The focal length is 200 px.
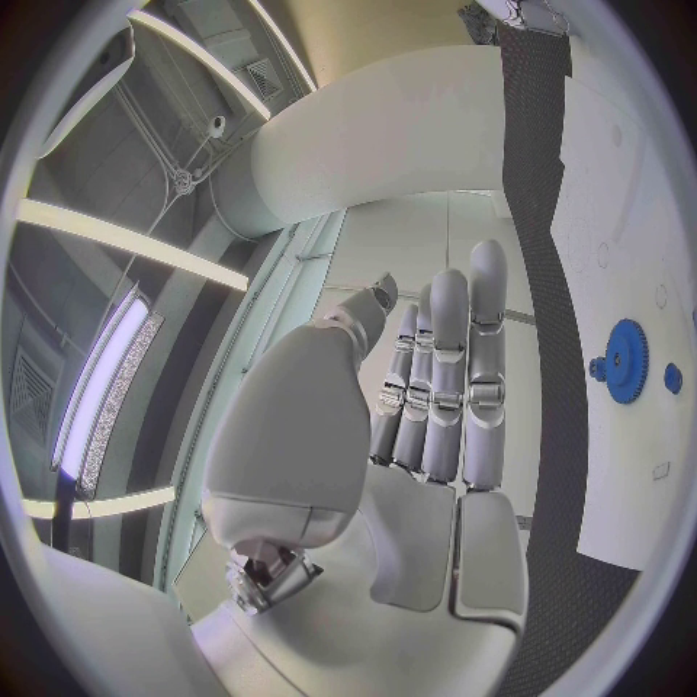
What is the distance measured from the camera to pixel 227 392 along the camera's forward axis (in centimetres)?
162.6

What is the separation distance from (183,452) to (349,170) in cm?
224.0

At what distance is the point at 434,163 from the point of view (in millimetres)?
851

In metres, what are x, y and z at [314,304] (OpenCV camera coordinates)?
(-0.338, -0.341, 1.771)

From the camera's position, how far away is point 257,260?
5.877 feet

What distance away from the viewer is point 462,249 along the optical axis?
52.00 inches

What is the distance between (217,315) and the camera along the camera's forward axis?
5.716 ft

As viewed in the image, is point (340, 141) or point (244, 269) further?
point (244, 269)

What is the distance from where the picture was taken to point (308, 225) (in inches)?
82.73

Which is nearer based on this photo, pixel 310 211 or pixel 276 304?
pixel 310 211

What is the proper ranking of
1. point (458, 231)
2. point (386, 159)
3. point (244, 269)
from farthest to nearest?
point (244, 269) → point (458, 231) → point (386, 159)

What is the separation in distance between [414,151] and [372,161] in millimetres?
260

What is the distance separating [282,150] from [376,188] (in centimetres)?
71.9

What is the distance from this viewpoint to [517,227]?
402mm

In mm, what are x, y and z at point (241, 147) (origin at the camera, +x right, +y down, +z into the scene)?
(-971, -1444, 1246)

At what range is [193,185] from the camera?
1.329m

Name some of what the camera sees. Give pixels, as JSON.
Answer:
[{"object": "gear", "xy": [628, 362]}]

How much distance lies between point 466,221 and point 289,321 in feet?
5.743
